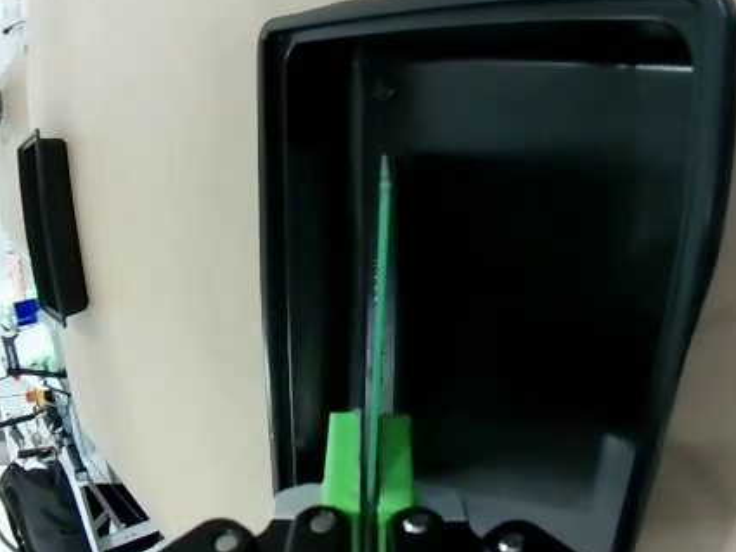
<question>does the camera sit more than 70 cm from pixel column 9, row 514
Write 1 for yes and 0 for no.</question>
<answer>1</answer>
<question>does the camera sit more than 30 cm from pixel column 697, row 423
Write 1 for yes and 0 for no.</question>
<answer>0</answer>
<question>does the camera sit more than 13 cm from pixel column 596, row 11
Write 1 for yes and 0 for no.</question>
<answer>0</answer>
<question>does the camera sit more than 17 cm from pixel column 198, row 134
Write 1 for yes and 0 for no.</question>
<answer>1</answer>
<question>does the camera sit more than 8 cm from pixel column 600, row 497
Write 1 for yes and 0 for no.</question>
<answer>1</answer>
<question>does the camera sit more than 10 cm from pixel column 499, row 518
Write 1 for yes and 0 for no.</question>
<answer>1</answer>
